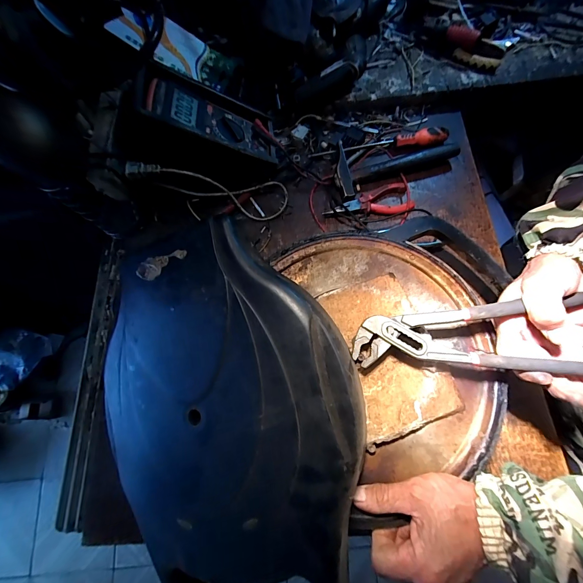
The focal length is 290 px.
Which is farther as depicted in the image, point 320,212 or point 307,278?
point 320,212

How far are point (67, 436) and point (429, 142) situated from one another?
1.505 m

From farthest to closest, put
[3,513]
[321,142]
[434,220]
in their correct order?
[3,513] > [321,142] > [434,220]

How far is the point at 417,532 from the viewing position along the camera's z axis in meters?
0.255

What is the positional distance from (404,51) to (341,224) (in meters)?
0.374

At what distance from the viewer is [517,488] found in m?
0.241

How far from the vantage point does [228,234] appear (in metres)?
0.288

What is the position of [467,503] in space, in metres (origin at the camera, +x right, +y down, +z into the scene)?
(0.151, 0.182, 0.254)

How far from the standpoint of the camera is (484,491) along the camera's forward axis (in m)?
0.255

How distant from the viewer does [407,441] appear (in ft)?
0.994

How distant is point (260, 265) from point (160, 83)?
312mm

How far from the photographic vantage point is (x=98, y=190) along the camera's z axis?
37.4 cm

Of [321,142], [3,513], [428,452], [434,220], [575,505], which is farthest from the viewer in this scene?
[3,513]

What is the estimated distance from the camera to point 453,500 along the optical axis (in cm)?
25.6

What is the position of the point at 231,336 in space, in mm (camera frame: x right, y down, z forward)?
(-57, 43, 278)

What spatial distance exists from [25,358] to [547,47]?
5.778ft

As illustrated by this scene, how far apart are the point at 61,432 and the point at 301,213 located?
1.295m

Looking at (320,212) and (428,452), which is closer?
(428,452)

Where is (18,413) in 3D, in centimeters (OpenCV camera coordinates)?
(-105.0, 46.9, 112.6)

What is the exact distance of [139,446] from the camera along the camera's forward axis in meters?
0.314

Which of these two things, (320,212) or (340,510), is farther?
(320,212)

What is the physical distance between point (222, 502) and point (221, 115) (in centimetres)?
49.1

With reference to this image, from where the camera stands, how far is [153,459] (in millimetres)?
303
